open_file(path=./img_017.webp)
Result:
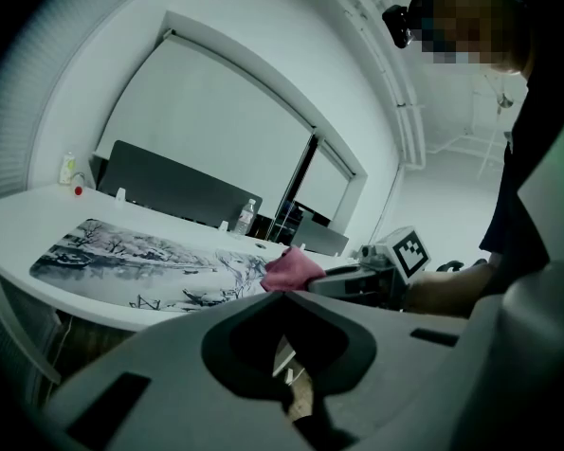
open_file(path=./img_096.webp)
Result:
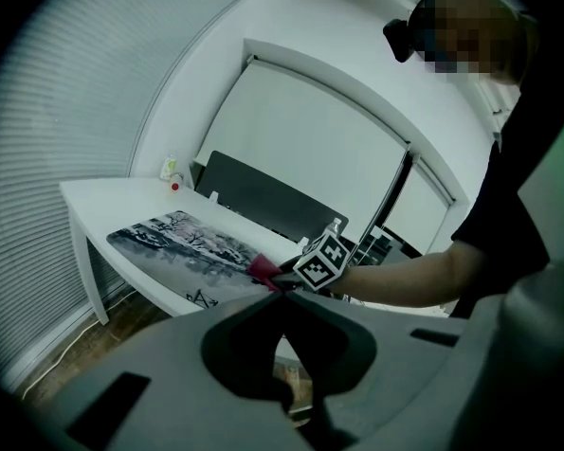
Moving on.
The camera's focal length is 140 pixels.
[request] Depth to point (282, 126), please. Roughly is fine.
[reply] Approximately 781 mm.
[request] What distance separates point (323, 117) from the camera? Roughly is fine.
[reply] Estimated at 760 mm.
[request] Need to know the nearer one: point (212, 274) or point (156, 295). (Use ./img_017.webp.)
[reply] Point (156, 295).
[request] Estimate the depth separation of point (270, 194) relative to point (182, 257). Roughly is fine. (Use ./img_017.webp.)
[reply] 705 mm behind.
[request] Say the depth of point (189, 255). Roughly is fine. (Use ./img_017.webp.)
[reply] Approximately 408 mm.
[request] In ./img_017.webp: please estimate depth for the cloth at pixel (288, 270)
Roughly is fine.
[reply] Roughly 197 mm.
